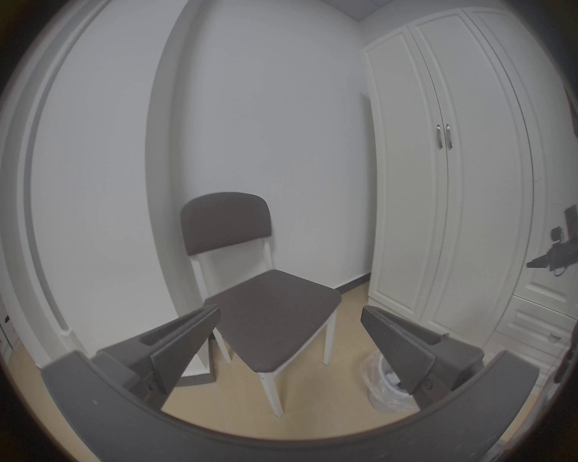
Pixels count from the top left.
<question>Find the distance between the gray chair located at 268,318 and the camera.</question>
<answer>42.0 centimeters.</answer>
